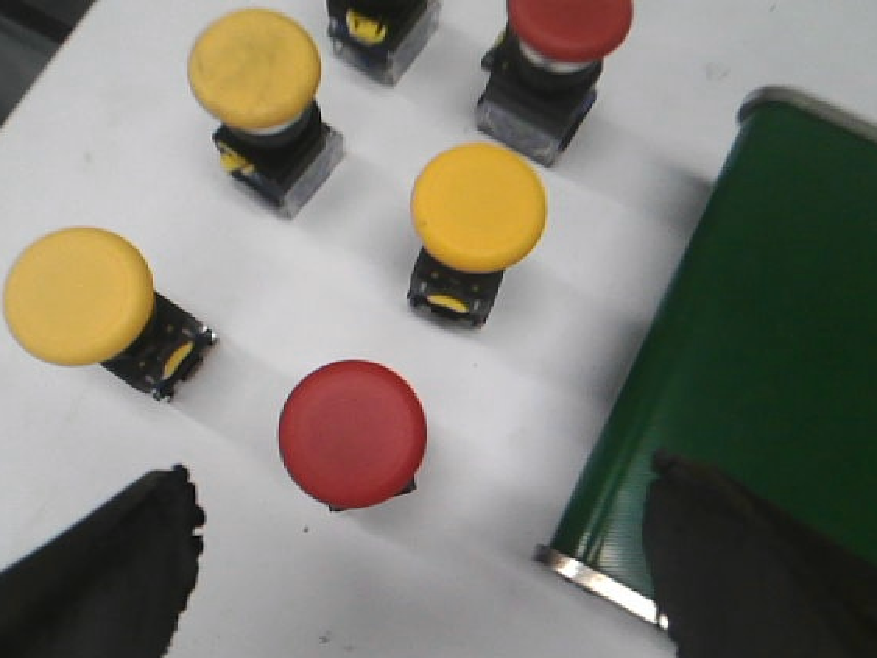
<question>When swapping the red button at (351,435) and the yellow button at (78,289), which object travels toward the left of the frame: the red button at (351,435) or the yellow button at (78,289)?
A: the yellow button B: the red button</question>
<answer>B</answer>
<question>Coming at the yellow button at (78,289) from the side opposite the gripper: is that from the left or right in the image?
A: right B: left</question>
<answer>B</answer>
